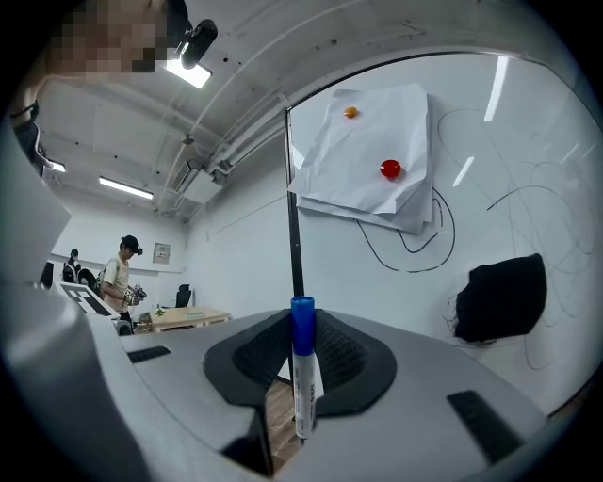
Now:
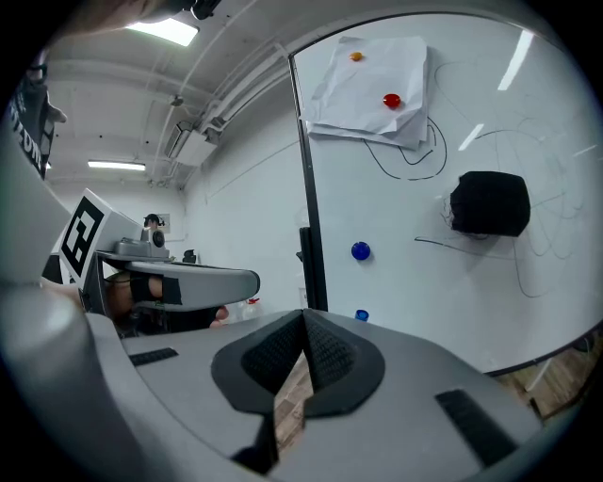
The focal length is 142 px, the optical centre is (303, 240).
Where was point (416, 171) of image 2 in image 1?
[418, 261]
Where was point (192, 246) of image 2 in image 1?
[189, 281]
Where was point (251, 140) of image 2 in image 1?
[254, 185]
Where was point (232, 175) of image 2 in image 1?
[234, 217]
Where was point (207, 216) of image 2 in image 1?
[207, 253]
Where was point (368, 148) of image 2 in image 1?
[362, 230]
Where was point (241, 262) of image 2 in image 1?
[236, 305]
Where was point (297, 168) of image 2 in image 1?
hidden
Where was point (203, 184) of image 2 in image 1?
[206, 221]
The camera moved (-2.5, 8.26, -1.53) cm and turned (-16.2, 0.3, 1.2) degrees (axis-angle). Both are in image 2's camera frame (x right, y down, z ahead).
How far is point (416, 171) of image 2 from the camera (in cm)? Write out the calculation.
Same point in image 1: (418, 261)
Lens distortion: too large to triangulate
Depth ≈ 16.3 cm
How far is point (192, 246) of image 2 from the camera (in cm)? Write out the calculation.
Same point in image 1: (189, 281)
Lens distortion: too large to triangulate
Depth ≈ 328.0 cm
